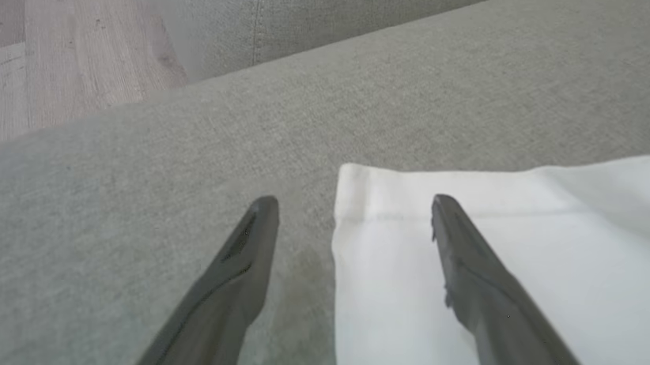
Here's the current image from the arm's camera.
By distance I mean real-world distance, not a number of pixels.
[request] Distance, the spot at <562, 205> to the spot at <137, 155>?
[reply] approx. 16 centimeters
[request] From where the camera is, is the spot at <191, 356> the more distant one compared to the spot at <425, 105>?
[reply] no
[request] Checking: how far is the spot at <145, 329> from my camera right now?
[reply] approx. 11 centimeters
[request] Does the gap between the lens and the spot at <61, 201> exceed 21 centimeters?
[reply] no
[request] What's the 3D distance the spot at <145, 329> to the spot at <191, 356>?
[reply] approx. 6 centimeters
